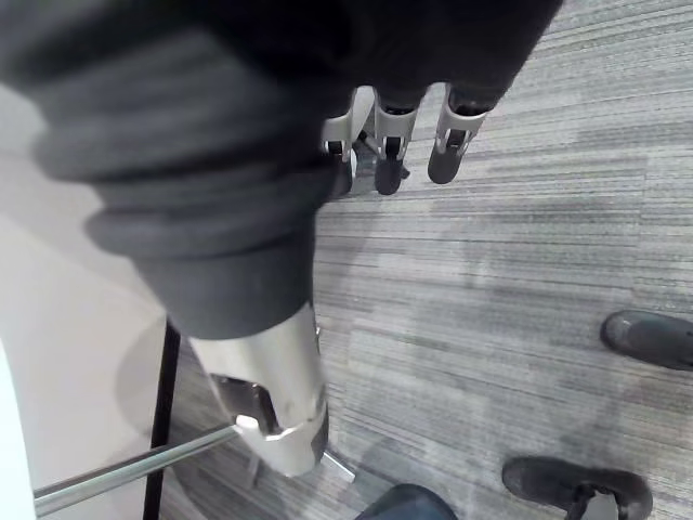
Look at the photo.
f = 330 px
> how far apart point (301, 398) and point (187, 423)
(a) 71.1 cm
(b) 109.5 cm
(b)
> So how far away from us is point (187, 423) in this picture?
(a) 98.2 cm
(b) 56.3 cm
(a)
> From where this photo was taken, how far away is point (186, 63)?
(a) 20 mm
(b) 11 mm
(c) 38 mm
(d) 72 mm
(c)
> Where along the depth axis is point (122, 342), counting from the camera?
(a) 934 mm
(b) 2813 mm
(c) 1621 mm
(a)
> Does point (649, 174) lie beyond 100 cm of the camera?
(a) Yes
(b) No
(b)
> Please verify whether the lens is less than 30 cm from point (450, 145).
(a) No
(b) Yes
(b)
